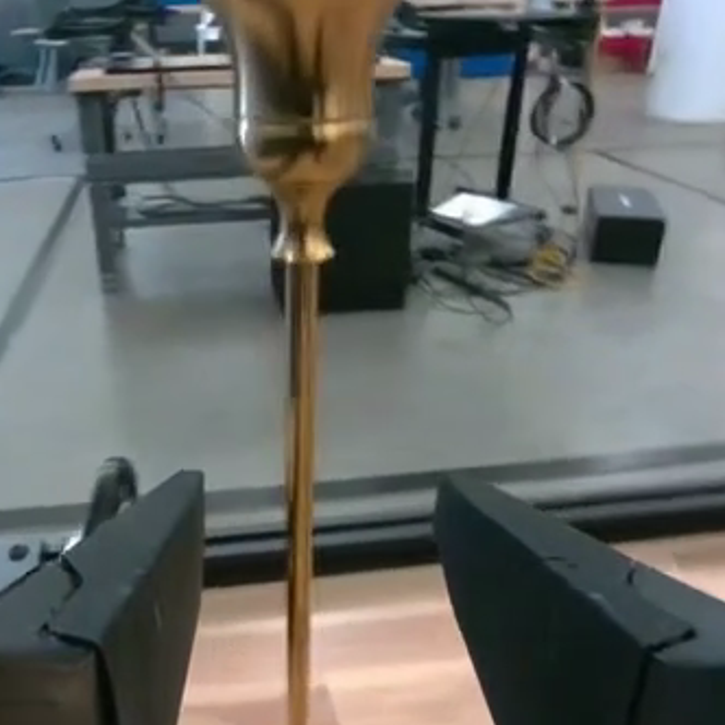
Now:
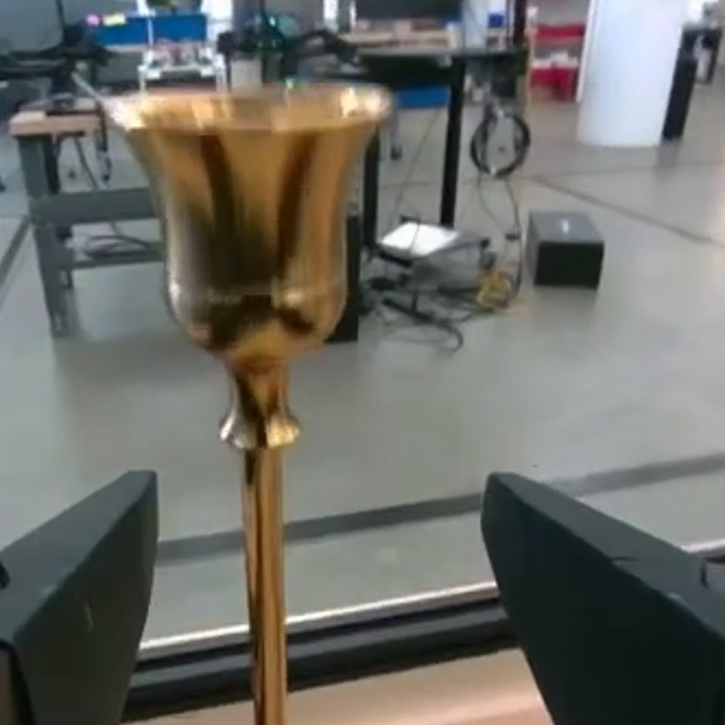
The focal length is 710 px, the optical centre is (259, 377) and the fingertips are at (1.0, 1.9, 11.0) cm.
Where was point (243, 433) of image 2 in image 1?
[290, 248]
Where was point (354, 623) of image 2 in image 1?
[393, 520]
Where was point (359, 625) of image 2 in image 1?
[397, 522]
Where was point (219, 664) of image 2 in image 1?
[260, 546]
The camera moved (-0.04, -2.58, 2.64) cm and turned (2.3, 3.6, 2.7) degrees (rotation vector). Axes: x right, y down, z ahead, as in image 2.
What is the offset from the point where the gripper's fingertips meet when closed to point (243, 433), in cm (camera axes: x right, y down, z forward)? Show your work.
Match in image 1: (290, 248)
Lens distortion: small
Corrected for the turn = (290, 248) rotated by (-2.3, -3.6, -2.7) degrees = (240, 277)
Disparity in y = 277 - 433 = -156 px
Pixels from centre = 277 - 377 = -100 px
Depth = (focal length * move down - pixels from centre * move ahead) / disparity = (710 * (-2.58) - (-100) * 2.64) / (-156) = (-1831.8 - (-264)) / (-156) = -1567.8 / (-156) = 10.0 cm
Right of the camera = (x - centre x) * depth / focal length = (243 - 259) * 10.0 / 710 = -0.2 cm
Down from the camera = (y - centre y) * depth / focal length = (433 - 377) * 10.0 / 710 = 0.8 cm
From the fingertips = (right, down, depth) - fingertips = (-0.2, 0.8, 10.0) - (1.0, 1.9, 11.0) = (-1.2, -1.1, -1.0) cm
Would closing now pinch that exact spot? maybe
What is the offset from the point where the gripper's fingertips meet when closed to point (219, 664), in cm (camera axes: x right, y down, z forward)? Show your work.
Match in image 1: (260, 546)
Lens distortion: small
Corrected for the turn = (260, 546) rotated by (-2.3, -3.6, -2.7) degrees = (224, 578)
Disparity in y = 578 - 664 = -86 px
Pixels from centre = 578 - 377 = 201 px
Depth = (focal length * move down - pixels from centre * move ahead) / disparity = (710 * (-2.58) - 201 * 2.64) / (-86) = (-1831.8 - 530.64) / (-86) = -2362.44 / (-86) = 27.5 cm
Right of the camera = (x - centre x) * depth / focal length = (219 - 259) * 27.5 / 710 = -1.5 cm
Down from the camera = (y - centre y) * depth / focal length = (664 - 377) * 27.5 / 710 = 11.1 cm
From the fingertips = (right, down, depth) - fingertips = (-1.5, 11.1, 27.5) - (1.0, 1.9, 11.0) = (-2.5, 9.2, 16.5) cm
Would closing now pinch that exact spot? no
